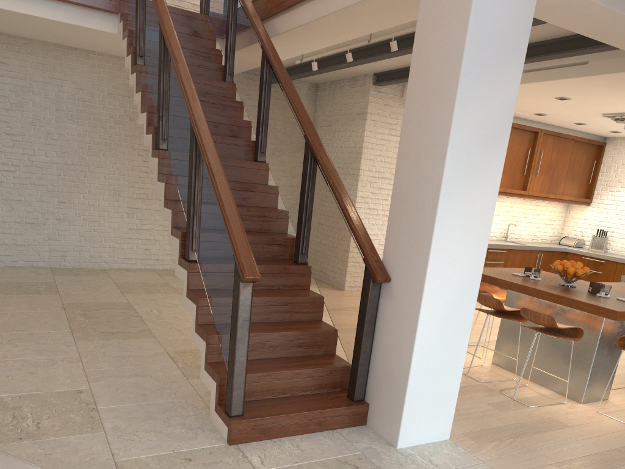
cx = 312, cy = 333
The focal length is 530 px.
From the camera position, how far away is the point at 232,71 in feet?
17.8

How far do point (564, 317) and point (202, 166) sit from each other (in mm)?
3280

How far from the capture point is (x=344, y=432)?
355cm

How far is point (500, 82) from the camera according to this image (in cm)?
292

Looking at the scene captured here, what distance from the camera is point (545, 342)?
4.83 m

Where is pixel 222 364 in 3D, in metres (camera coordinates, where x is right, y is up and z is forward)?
(-0.60, -0.21, 3.52)

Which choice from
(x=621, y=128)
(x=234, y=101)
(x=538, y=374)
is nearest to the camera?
(x=538, y=374)

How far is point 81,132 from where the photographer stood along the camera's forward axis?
7142mm

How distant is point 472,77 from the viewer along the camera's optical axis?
2.83 meters

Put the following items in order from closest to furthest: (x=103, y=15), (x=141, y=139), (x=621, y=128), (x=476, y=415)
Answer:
(x=476, y=415) < (x=103, y=15) < (x=141, y=139) < (x=621, y=128)

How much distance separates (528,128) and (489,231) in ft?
19.9

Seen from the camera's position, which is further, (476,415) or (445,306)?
(476,415)

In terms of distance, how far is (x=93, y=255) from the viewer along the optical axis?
768 centimetres

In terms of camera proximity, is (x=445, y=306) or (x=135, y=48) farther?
(x=135, y=48)

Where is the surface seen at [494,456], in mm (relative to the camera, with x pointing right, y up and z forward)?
(1181, -795, 3448)

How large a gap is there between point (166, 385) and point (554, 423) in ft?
9.70

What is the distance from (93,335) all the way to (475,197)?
3.55 meters

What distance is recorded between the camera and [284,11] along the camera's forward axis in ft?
16.3

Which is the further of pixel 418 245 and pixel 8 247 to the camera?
pixel 8 247

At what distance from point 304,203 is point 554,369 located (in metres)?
2.66

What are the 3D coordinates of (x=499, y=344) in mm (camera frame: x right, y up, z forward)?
(1860, -109, 5290)

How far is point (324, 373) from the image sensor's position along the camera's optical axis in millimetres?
3696

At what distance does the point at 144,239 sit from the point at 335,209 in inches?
195
